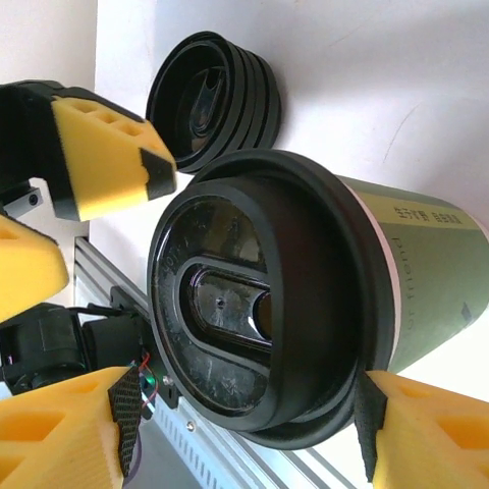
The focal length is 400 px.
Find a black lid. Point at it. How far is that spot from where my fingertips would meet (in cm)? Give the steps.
Where the fingertips would meet: pixel (248, 387), depth ~ 9.4 cm
Black lid: pixel (246, 219), depth ~ 10.2 cm
Forward = object depth - fingertip depth = 10.2 - 9.4 = 0.8 cm
Right of the fingertips ~ 0.0 cm
Down from the fingertips ~ -4.0 cm
Distance = sqrt(forward**2 + right**2 + down**2) = sqrt(0.8**2 + 0.0**2 + (-4.0)**2) = 4.1 cm
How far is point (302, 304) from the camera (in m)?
0.09
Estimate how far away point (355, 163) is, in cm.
22.4
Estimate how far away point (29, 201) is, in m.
0.20
